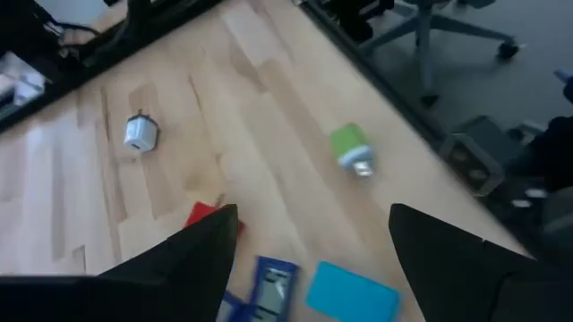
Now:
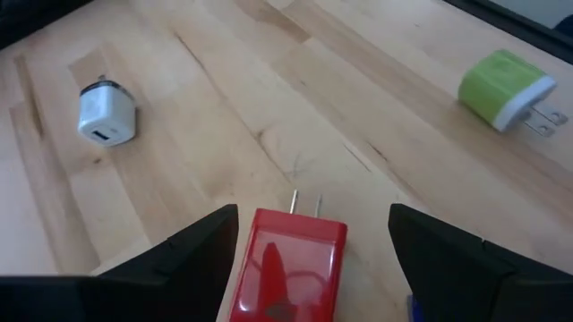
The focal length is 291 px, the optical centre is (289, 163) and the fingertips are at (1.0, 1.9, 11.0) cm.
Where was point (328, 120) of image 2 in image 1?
[258, 152]
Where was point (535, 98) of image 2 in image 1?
[355, 158]
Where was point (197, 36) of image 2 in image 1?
[202, 82]
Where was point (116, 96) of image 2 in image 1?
[146, 125]
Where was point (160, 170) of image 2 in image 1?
[164, 170]
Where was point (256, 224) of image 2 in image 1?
[193, 210]
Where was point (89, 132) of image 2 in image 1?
[129, 145]
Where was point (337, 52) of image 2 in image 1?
[279, 104]
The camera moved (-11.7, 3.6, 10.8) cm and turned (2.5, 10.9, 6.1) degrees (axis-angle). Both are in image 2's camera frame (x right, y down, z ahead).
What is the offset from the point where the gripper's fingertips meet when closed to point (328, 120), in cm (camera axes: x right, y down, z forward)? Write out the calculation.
Same point in image 1: (258, 152)
Lens distortion: small
Without the rotation = (258, 152) rotated by (-2.5, -10.9, -6.1) degrees = (200, 171)
Disparity in x = 200 - 328 = -128 px
Pixels from centre = 200 - 289 = -89 px
Depth = (focal length · move right - pixels from centre · move ahead) / disparity = (291 · (-11.7) - (-89) · 10.8) / (-128) = (-3404.7 - (-961.2)) / (-128) = -2443.5 / (-128) = 19.1 cm
Right of the camera = (x - centre x) · depth / focal length = (328 - 289) · 19.1 / 291 = 2.6 cm
Down from the camera = (y - centre y) · depth / focal length = (120 - 163) · 19.1 / 291 = -2.8 cm
From the fingertips = (right, down, depth) - fingertips = (2.6, -2.8, 19.1) - (1.0, 1.9, 11.0) = (1.6, -4.7, 8.1) cm
Would closing now pinch that exact spot? no
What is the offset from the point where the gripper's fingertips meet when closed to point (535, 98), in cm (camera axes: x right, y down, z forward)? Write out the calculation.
Same point in image 1: (355, 158)
Lens distortion: small
Without the rotation = (355, 158) rotated by (-2.5, -10.9, -6.1) degrees = (298, 167)
Disparity in x = 298 - 535 = -237 px
Pixels from centre = 298 - 289 = 9 px
Depth = (focal length · move right - pixels from centre · move ahead) / disparity = (291 · (-11.7) - 9 · 10.8) / (-237) = (-3404.7 - 97.2) / (-237) = -3501.9 / (-237) = 14.8 cm
Right of the camera ≈ 12.7 cm
Down from the camera ≈ -3.4 cm
From the fingertips = (right, down, depth) - fingertips = (12.7, -3.4, 14.8) - (1.0, 1.9, 11.0) = (11.7, -5.3, 3.8) cm
Would closing now pinch that exact spot? no
